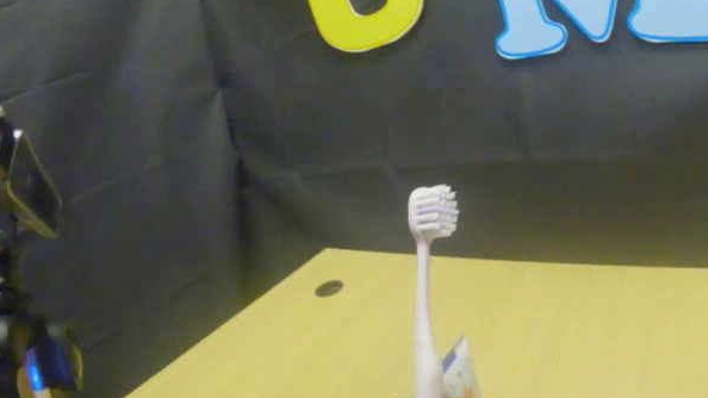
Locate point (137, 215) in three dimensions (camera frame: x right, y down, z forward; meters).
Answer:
(-0.564, 0.028, 0.876)

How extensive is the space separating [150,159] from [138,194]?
10.7 centimetres

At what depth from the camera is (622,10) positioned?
0.347 metres

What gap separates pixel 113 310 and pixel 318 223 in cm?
62.1

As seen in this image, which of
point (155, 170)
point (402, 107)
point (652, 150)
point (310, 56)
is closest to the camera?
point (652, 150)

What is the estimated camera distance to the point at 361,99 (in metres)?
0.734

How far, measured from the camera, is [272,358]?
520 mm

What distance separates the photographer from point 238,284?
106.7 cm

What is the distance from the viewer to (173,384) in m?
0.519

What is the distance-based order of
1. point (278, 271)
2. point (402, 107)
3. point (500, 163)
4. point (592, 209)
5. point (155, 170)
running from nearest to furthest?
1. point (592, 209)
2. point (500, 163)
3. point (402, 107)
4. point (155, 170)
5. point (278, 271)

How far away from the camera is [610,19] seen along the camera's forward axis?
0.367 m

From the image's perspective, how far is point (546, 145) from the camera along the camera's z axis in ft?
1.679

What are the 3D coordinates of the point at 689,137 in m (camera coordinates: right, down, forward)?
(0.415, -0.108, 0.343)

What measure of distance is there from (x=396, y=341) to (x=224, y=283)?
2.324ft

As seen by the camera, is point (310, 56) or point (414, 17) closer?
point (414, 17)

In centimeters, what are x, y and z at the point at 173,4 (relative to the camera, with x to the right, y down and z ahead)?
(-56.4, -65.9, 89.9)

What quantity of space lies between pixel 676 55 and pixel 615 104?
0.401 ft

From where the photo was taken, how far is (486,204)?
2.061ft

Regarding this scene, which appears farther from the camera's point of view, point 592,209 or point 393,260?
point 393,260

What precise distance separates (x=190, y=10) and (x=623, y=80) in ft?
3.645

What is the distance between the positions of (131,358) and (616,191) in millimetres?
1172

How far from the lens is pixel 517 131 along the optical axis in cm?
53.9

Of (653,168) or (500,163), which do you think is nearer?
(653,168)
